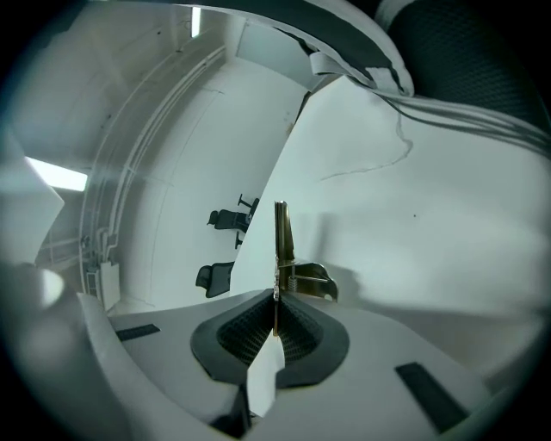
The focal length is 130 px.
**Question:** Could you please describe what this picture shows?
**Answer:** A wide, round-edged view shows a gripper with a shiny gold-coloured object between its jaws, over a white surface with cables along its far side and black office chairs beyond it.

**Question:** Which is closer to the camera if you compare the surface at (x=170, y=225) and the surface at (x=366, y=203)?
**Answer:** the surface at (x=366, y=203)

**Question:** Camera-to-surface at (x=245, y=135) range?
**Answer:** 243 centimeters

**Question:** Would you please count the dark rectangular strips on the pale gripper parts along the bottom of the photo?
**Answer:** There are two dark rectangular strips, one on each side.

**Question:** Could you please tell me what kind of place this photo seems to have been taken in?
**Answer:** It seems to be an indoor room with plain pale walls and a large white work surface.

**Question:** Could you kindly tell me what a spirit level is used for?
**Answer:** A spirit level is used to check whether a surface is perfectly horizontal or vertical.

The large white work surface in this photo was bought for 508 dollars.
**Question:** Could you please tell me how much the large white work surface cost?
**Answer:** 508 dollars

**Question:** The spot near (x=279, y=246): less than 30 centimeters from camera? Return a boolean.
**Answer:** true

